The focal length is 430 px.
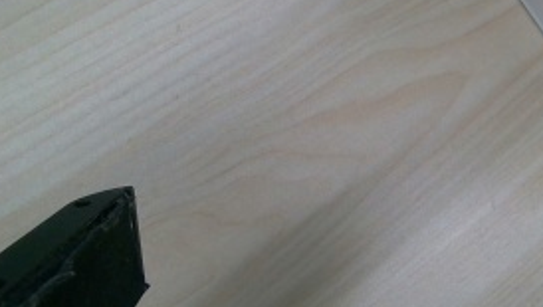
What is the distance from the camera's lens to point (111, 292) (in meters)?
0.08

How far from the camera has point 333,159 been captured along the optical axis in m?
0.17

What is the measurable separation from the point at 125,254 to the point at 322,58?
116 millimetres

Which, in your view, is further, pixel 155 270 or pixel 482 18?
pixel 482 18

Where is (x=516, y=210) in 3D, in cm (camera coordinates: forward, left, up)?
(16.5, -9.9, -2.3)

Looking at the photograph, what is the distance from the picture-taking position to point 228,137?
0.17 m

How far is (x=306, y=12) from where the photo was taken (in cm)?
17.7

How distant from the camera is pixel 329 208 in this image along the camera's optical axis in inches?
6.43

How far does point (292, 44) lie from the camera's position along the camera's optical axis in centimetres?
17.4

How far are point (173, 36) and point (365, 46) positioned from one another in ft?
0.25

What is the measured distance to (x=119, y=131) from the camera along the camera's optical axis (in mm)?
167

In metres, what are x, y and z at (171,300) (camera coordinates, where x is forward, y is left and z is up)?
(0.156, 0.036, -0.053)

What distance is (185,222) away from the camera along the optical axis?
161 millimetres

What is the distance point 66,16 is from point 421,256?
164mm

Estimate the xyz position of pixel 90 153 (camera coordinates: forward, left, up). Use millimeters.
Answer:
(165, 66, 0)

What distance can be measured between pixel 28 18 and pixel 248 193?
4.16 inches

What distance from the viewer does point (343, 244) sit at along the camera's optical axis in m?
0.16

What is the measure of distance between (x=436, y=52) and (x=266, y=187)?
0.09 m

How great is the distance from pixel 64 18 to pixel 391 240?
151 mm

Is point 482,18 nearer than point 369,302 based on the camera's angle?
No
